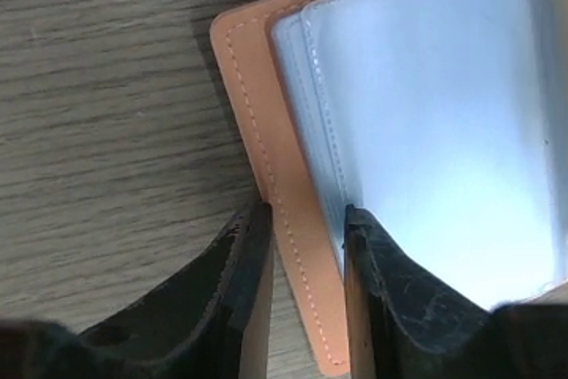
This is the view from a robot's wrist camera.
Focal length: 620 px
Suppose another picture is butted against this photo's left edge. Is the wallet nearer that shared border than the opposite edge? no
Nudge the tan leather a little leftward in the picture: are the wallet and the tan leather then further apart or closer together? further apart
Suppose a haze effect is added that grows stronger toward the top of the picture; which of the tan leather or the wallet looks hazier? the tan leather
